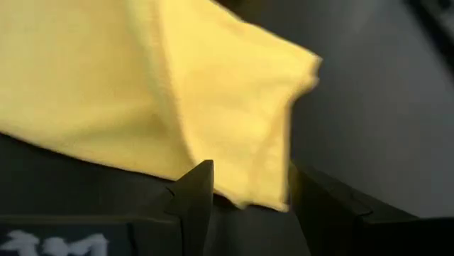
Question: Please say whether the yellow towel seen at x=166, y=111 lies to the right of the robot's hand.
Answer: no

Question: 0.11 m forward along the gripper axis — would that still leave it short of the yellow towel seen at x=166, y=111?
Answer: no

